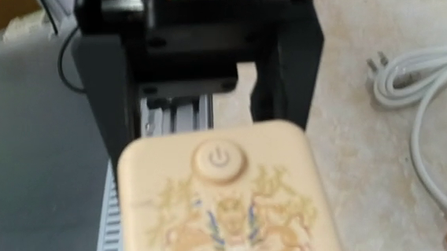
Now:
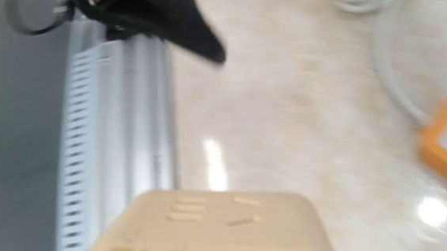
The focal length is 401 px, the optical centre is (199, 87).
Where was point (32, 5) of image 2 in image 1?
hidden
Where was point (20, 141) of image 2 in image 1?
[54, 195]
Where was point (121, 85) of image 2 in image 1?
hidden
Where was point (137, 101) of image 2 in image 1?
hidden
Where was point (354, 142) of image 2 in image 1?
[388, 227]
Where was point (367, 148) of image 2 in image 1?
[400, 233]
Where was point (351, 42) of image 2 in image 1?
[387, 134]
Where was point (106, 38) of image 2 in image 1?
[150, 107]
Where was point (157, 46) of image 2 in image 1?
[201, 120]
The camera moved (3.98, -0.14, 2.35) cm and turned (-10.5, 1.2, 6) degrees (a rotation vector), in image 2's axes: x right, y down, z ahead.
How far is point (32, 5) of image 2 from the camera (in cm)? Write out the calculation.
In image 1: hidden, so can't triangulate
Depth ≈ 59.8 cm
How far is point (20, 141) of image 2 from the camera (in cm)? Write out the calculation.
In image 1: (54, 195)
Lens distortion: too large to triangulate
Depth ≈ 46.6 cm
